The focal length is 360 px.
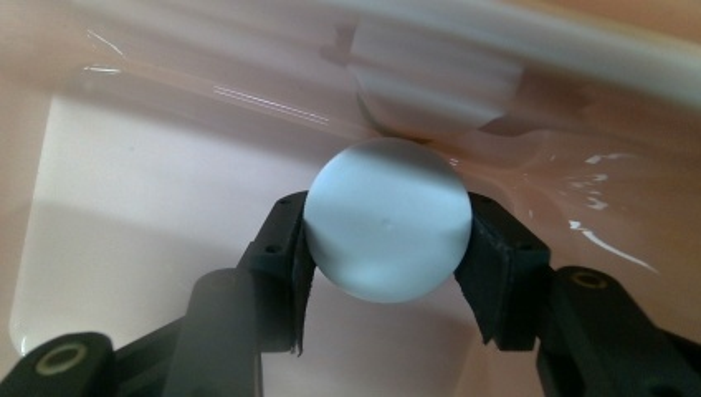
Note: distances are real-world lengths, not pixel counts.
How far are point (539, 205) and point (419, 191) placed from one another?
0.071 metres

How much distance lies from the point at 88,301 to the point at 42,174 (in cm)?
6.1

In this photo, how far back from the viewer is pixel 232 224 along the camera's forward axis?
0.158 metres

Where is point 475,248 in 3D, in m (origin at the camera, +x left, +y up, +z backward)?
(-0.029, -0.012, -0.084)

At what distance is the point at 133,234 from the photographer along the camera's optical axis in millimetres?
160

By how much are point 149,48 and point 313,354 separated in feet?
0.485

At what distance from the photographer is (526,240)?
0.073 meters

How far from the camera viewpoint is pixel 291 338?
7.5 cm

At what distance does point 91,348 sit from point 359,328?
0.395ft

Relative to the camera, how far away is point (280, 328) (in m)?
0.074

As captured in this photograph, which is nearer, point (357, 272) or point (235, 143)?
point (357, 272)

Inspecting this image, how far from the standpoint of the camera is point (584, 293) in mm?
63

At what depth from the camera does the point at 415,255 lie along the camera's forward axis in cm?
8.2

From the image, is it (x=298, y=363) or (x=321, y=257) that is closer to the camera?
(x=321, y=257)

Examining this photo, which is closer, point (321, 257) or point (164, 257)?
point (321, 257)

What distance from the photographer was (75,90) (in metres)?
0.152

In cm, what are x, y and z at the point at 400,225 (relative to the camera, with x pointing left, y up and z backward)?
(-1.2, -0.6, -8.2)

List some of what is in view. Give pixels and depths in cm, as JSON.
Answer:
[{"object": "white ball", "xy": [386, 219], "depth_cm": 8.2}]
